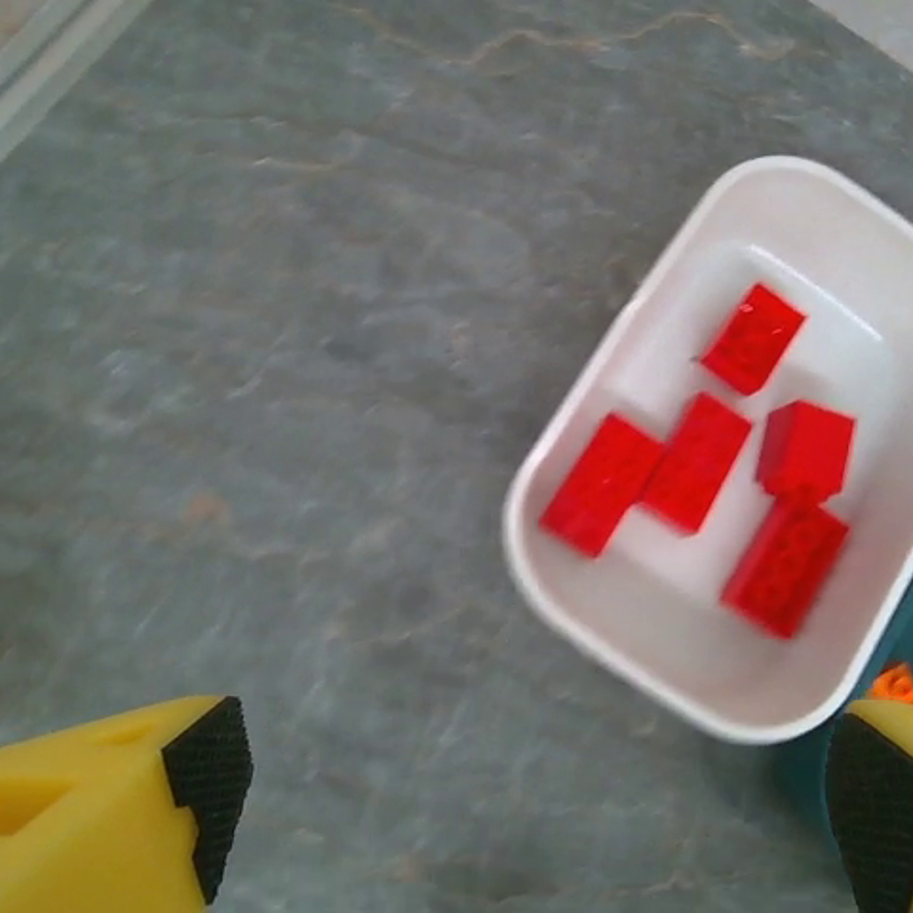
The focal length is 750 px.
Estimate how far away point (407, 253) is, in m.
0.371
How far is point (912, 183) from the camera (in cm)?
42.9
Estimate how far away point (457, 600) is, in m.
0.345
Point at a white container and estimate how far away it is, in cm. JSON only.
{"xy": [900, 347], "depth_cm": 38.4}
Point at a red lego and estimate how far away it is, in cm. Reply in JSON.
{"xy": [704, 446], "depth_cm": 35.5}
